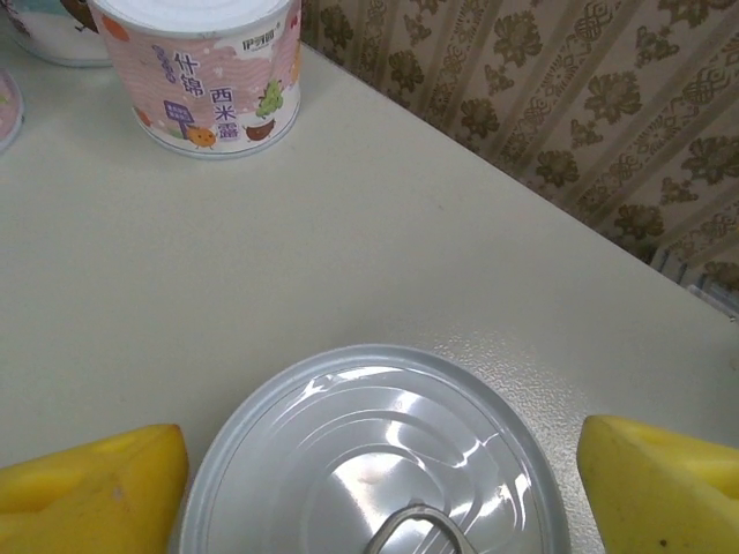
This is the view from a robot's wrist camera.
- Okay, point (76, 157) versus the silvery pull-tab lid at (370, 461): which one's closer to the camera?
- the silvery pull-tab lid at (370, 461)
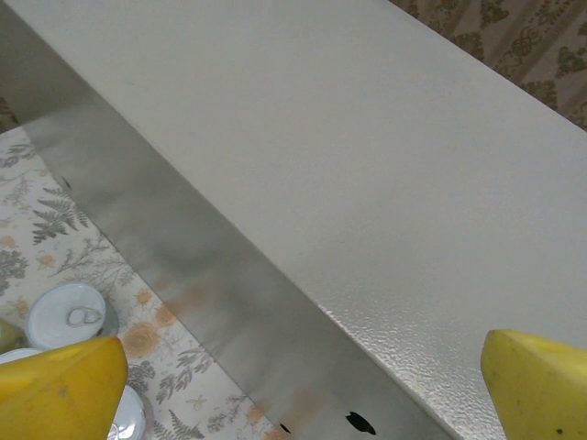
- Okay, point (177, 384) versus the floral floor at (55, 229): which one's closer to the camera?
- point (177, 384)
